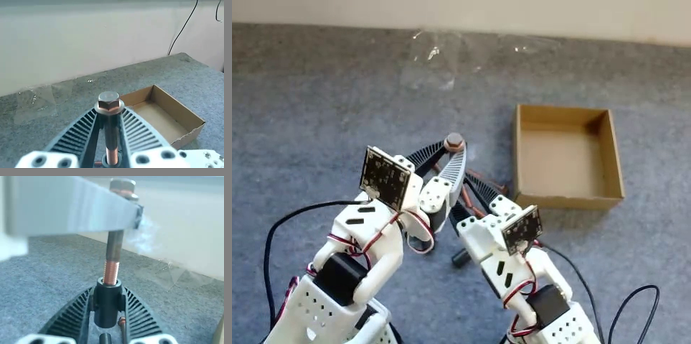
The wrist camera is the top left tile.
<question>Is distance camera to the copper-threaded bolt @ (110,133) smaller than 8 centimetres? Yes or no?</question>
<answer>no</answer>
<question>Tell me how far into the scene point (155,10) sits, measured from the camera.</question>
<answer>56.1 centimetres</answer>
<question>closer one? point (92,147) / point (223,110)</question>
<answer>point (92,147)</answer>
